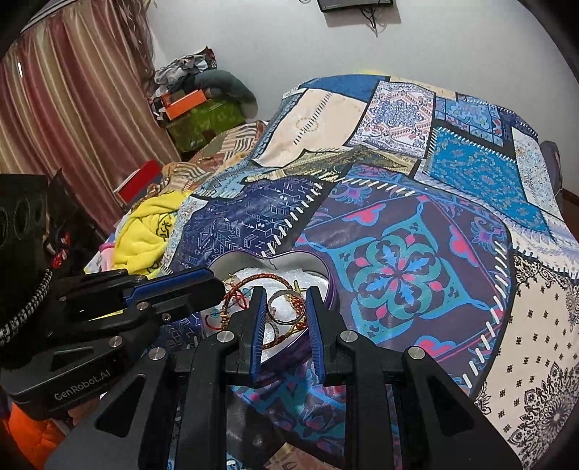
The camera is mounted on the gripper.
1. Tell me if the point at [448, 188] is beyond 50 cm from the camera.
No
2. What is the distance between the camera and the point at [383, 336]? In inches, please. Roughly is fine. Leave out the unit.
5
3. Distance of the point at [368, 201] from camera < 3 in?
No
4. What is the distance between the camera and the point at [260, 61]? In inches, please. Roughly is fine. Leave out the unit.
46
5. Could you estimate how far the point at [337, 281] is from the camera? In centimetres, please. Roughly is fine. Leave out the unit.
17
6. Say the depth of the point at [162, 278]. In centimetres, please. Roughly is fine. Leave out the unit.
12
